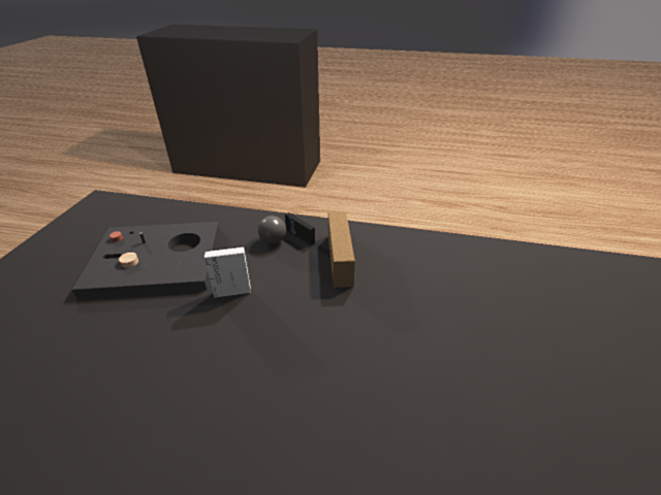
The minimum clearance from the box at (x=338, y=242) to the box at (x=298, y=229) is 0.020 m.
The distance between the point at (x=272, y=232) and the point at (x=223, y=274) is 0.105 m.
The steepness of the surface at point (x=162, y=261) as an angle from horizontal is 0°.
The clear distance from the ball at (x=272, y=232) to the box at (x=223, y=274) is 0.078 m.
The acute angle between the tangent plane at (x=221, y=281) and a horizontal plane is 90°.
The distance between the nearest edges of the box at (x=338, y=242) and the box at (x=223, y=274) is 0.103 m.
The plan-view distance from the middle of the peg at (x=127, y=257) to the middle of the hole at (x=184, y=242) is 0.073 m.
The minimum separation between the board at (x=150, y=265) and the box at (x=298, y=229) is 0.098 m.
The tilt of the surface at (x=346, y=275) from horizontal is 90°.
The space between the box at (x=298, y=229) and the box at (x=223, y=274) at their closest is 0.112 m.
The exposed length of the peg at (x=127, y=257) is 0.008 m.
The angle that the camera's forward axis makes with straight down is 53°.
